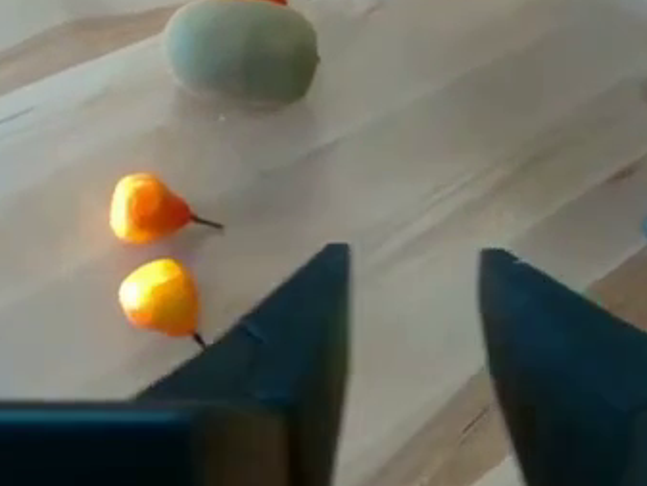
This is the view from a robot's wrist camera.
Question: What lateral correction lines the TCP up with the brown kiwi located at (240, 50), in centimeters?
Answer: 6.1 cm to the left

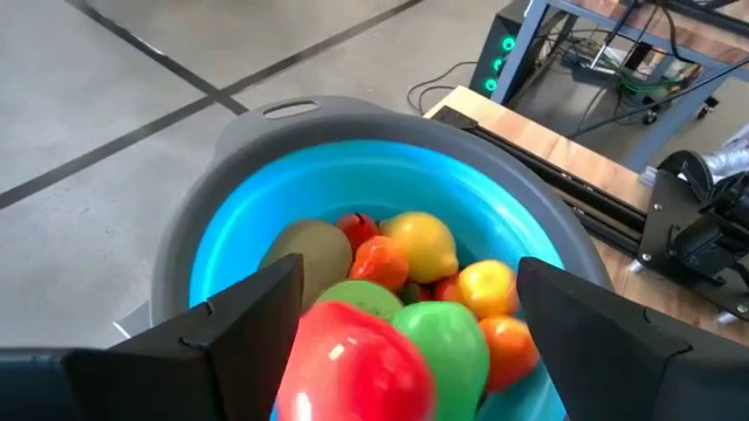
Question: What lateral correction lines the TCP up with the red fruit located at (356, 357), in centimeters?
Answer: 1.7 cm to the left

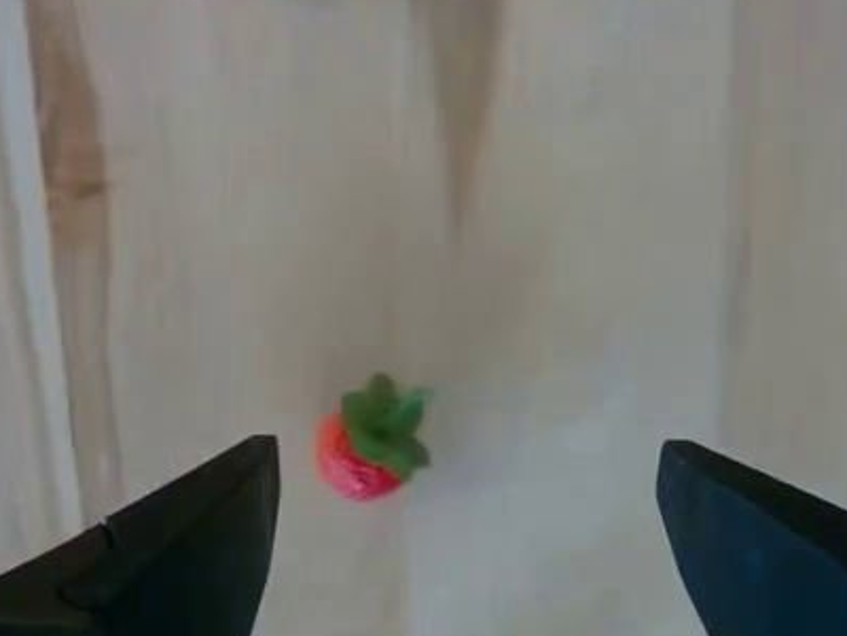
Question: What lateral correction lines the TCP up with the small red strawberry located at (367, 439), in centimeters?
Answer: 1.9 cm to the left

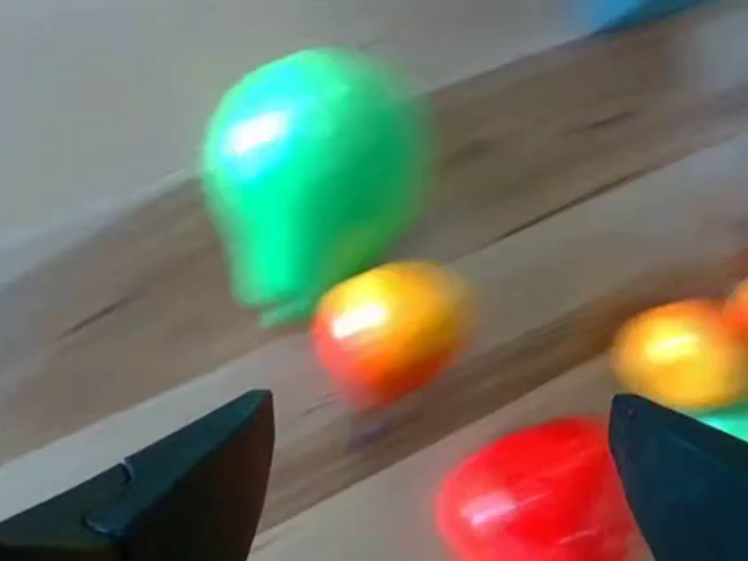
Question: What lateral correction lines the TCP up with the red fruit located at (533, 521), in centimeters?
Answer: 2.8 cm to the right

